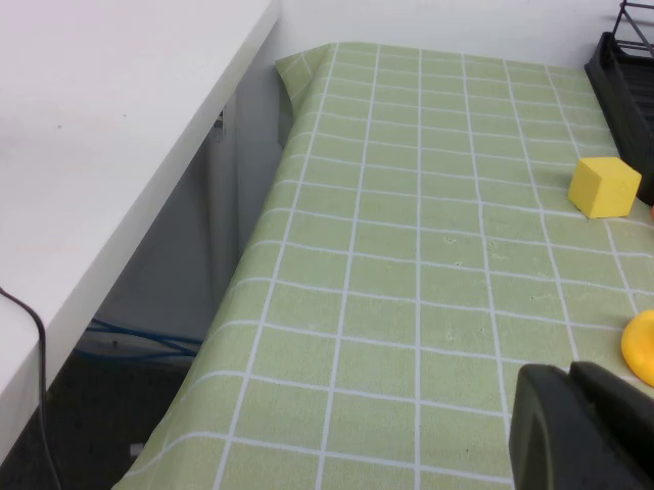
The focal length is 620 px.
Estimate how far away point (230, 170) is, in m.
0.790
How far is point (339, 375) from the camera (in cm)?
34.2
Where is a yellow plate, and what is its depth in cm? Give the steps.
Position in the image: (639, 332)
Edge pixels: (637, 314), (637, 376)
Span in the image = 376 - 314 = 62 px
Physical span ≈ 3.8 cm
Distance from the camera = focal length * physical span / span in the image = 620 * 3.8 / 62 = 38.0 cm
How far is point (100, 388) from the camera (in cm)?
107.9
